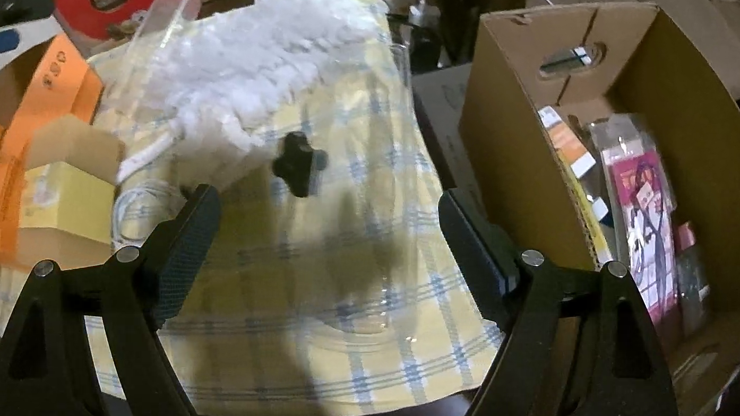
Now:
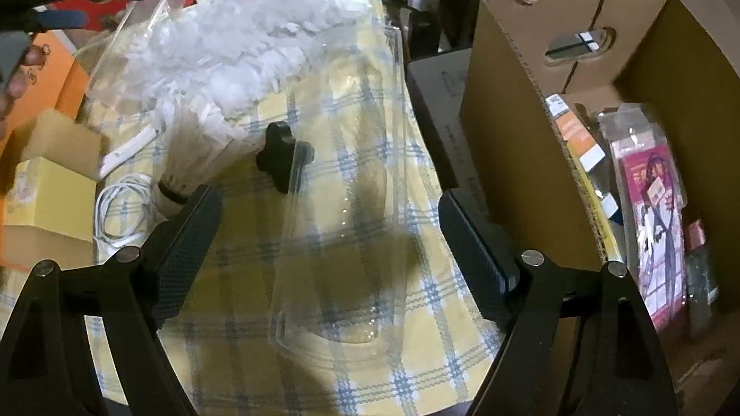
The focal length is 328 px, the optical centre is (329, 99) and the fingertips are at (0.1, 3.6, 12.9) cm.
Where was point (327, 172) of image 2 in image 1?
[340, 178]
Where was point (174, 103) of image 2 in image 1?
[197, 112]
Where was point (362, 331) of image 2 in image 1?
[374, 322]
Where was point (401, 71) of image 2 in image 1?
[408, 86]
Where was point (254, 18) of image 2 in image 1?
[271, 34]
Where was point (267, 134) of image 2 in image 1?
[285, 143]
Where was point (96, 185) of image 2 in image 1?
[114, 189]
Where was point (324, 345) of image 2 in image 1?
[339, 337]
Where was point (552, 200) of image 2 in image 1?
[546, 203]
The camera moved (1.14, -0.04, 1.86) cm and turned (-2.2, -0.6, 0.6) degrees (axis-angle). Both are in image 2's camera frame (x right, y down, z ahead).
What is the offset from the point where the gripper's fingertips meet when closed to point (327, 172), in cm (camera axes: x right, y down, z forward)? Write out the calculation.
In image 1: (340, 178)
Lens distortion: small
Without the rotation = (340, 178) rotated by (2.2, 0.6, -0.6) degrees = (344, 165)
Parallax in x = 344 - 327 = 17 px
Pixels from centre = 344 - 329 = 15 px
Depth = (focal length * move right - pixels from centre * move ahead) / parallax = (328 * 1.14 - 15 * 1.86) / 17 = (373.92 - 27.9) / 17 = 346.02 / 17 = 20.4 cm
Right of the camera = (x - centre x) * depth / focal length = (327 - 329) * 20.4 / 328 = -0.1 cm
Down from the camera = (y - centre y) * depth / focal length = (172 - 99) * 20.4 / 328 = 4.5 cm
From the fingertips = (right, down, depth) - fingertips = (-0.1, 4.5, 20.4) - (0.1, 3.6, 12.9) = (-0.2, 0.9, 7.5) cm
Between the fingers? no
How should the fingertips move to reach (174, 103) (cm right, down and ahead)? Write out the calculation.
In image 1: (197, 112)
Lens distortion: too large to triangulate
Estimated depth: about 21.0 cm
Right of the camera: about -10.8 cm
Down from the camera: about 0.2 cm
From the fingertips = (right, down, depth) - fingertips = (-10.8, 0.2, 21.0) - (0.1, 3.6, 12.9) = (-10.9, -3.4, 8.1) cm
Between the fingers? no
